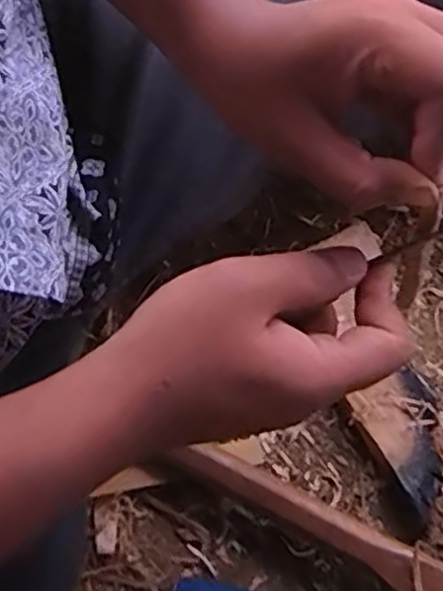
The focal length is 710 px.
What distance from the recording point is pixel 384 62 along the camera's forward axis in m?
0.26

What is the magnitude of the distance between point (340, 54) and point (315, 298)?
10.1 centimetres

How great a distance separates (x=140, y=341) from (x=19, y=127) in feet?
0.32

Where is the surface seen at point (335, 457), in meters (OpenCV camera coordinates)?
(0.084, 0.118, 0.538)

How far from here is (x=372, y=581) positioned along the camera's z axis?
52.1 cm

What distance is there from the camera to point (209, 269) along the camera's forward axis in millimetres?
281

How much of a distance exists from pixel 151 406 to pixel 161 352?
2.0 centimetres

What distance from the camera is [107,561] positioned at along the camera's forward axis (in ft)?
1.69

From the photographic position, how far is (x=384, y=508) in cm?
53.1

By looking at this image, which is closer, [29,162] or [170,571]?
[29,162]

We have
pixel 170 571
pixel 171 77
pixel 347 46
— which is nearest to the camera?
pixel 347 46

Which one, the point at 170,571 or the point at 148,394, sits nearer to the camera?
the point at 148,394

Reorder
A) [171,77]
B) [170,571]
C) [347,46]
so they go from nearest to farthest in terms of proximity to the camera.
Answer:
[347,46], [171,77], [170,571]

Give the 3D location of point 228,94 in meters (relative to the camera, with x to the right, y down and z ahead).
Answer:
(0.003, -0.088, 0.303)

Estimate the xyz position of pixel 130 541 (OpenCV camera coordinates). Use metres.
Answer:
(-0.066, 0.174, 0.521)

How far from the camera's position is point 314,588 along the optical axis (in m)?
0.53

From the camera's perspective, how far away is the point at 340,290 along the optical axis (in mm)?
309

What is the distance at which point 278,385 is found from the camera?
279mm

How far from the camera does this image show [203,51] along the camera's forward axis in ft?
0.99

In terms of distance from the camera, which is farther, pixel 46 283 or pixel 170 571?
pixel 170 571

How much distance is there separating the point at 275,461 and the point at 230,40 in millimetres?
336

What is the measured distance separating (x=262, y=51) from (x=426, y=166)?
8.2cm

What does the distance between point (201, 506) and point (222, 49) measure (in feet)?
1.15
